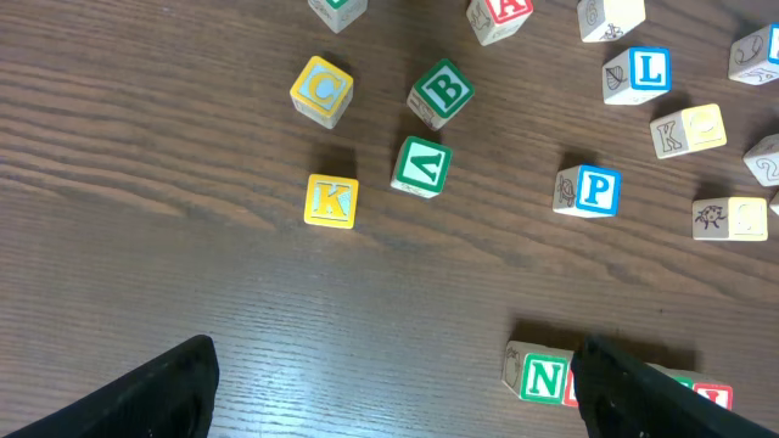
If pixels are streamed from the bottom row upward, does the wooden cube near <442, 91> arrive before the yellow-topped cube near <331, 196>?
no
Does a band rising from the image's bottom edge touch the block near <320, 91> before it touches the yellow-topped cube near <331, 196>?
no
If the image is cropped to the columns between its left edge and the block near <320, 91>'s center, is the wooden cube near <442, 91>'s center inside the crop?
no
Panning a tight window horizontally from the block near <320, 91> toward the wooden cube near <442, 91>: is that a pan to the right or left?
right
